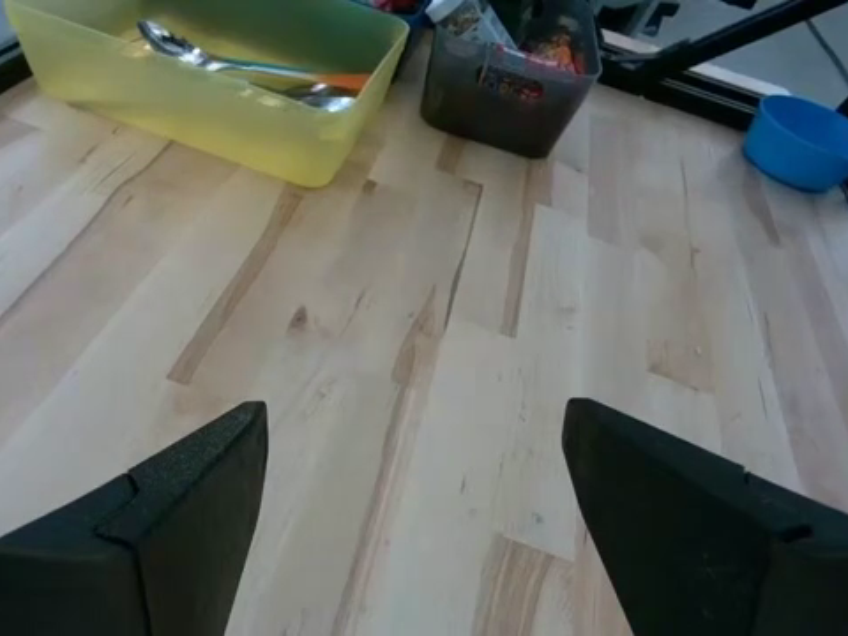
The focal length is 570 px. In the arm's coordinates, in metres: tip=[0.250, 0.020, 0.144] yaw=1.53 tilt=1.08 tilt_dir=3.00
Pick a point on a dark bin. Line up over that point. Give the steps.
Dark bin: pixel (506, 98)
Spot straight below the gripper: (317, 631)
Gap right in the image ~ 0.127 m
Gap up in the image ~ 0.390 m
Image right, in the arm's axes = (cos(yaw), sin(yaw)) = (cos(1.53), sin(1.53)) = (0.041, 0.999)
Image up, in the arm's axes = (-sin(yaw), cos(yaw)) = (-0.999, 0.041)
Move = gap right * image right + gap up * image up = 0.127 * (0.041, 0.999) + 0.390 * (-0.999, 0.041) = (-0.384, 0.143) m
Goal = tip + move = (0.250, 0.020) + (-0.384, 0.143) = (-0.134, 0.163) m
Distance to move = sqrt((-0.384)**2 + 0.143**2) = 0.410 m
Already lined up (within 0.02 m)? 0.410 >= 0.02, so no
